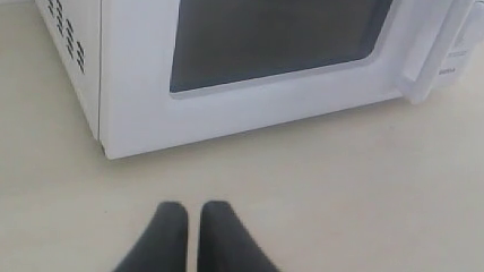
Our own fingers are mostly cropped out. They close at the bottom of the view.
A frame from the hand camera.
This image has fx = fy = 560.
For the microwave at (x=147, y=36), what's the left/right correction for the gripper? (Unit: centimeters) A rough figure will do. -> left: 4
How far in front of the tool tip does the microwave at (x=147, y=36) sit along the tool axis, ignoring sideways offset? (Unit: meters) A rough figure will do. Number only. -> 0.32
